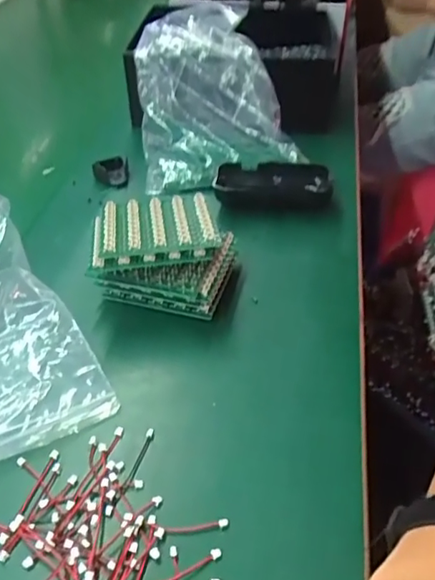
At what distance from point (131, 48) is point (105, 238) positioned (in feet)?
1.017

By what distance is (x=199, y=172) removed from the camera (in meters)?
0.568

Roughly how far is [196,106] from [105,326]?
0.939 ft

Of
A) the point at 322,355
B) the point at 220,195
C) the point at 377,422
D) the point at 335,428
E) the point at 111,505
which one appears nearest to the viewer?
the point at 111,505

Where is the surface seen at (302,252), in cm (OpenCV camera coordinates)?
(7.5, -3.4, 48.7)

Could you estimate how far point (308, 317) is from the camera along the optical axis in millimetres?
430

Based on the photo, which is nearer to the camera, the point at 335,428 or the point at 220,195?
the point at 335,428

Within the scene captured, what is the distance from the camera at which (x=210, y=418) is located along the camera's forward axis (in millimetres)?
355

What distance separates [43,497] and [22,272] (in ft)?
0.643

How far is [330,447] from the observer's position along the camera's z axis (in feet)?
1.121

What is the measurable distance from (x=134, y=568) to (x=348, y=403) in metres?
0.169

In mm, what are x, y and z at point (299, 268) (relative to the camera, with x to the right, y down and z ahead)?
(71, -18, 471)

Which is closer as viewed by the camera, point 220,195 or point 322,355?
point 322,355

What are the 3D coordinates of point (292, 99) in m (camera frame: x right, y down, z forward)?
(0.109, -0.274, 0.789)

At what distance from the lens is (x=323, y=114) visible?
2.714 feet

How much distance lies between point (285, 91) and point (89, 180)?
1.120 ft

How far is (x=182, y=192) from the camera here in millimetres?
568

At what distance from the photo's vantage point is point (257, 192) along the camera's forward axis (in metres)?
0.540

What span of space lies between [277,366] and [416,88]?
94.2 cm

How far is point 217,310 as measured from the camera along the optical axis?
0.418m

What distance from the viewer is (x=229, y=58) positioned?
601 mm

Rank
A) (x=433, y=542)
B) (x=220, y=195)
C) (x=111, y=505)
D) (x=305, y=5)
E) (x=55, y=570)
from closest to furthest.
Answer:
(x=433, y=542), (x=55, y=570), (x=111, y=505), (x=220, y=195), (x=305, y=5)

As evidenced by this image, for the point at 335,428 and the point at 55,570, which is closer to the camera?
the point at 55,570
